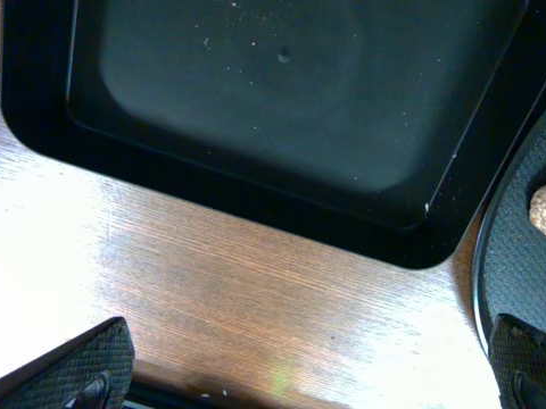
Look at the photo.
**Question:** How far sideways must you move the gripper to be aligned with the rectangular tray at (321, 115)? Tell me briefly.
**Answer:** Roughly 0.5 cm to the right.

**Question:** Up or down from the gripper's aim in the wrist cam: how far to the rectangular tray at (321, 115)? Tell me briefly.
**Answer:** 2.1 cm up in the tool frame.

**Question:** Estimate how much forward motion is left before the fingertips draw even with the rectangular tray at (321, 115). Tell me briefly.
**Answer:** 16.4 cm along the approach axis.

